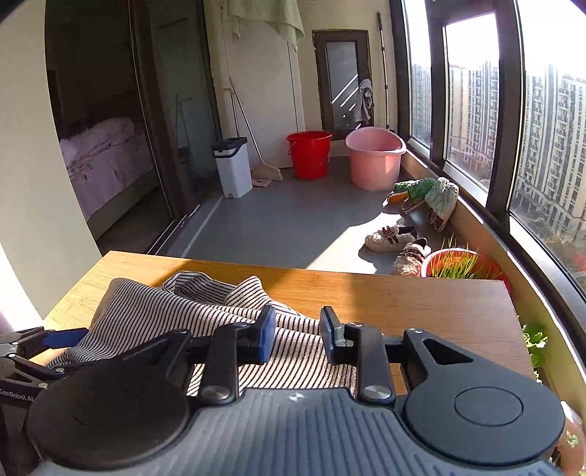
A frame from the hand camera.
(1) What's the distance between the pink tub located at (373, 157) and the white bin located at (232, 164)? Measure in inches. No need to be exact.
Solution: 35 in.
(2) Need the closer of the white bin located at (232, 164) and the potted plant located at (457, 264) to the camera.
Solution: The potted plant.
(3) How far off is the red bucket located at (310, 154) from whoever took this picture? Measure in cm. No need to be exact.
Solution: 186 cm.
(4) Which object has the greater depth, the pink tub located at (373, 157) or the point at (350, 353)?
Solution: The pink tub located at (373, 157).
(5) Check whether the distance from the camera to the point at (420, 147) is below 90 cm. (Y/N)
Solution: N.
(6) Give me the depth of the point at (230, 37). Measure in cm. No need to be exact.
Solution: 157 cm.
